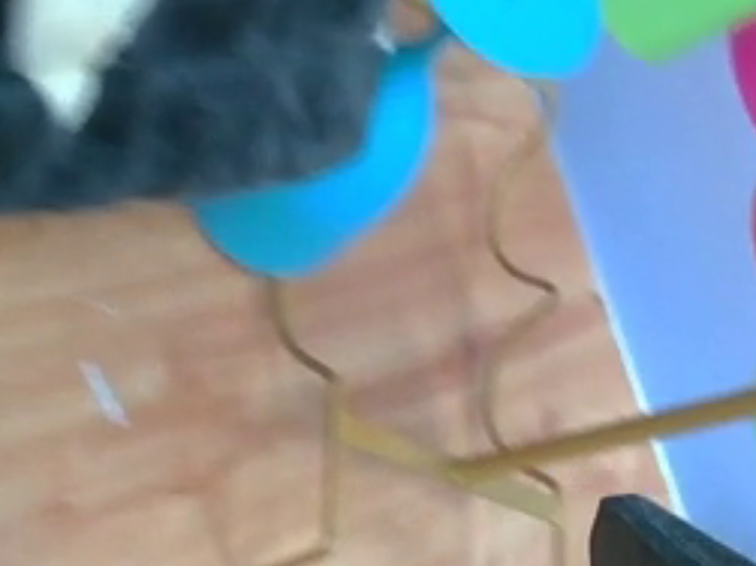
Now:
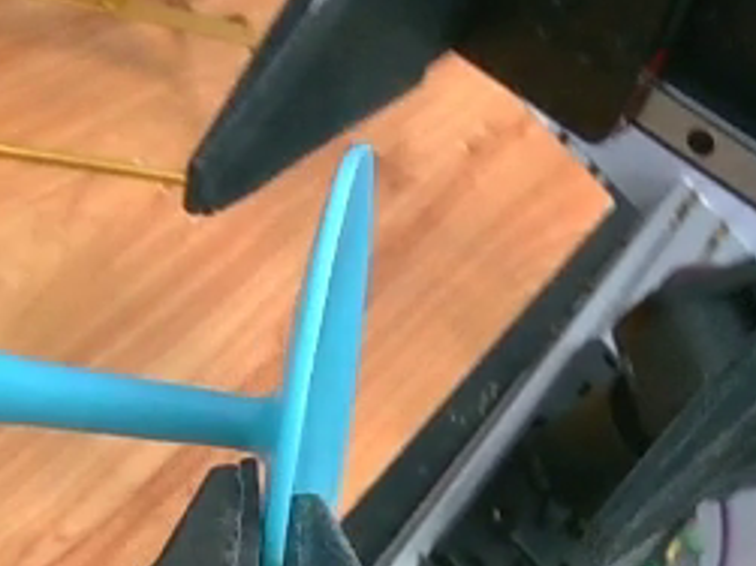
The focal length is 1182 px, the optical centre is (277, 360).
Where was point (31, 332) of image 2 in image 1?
out of view
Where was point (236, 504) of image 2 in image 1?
on the gripper
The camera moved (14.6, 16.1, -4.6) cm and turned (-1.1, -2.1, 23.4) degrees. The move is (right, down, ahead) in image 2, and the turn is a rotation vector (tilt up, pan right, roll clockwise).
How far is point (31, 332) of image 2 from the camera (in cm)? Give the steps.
Same point in image 1: out of view, so can't triangulate
Depth ≈ 47.4 cm
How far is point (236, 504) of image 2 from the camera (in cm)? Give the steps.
Same point in image 1: it moves with the camera, so can't triangulate
Depth ≈ 13.0 cm
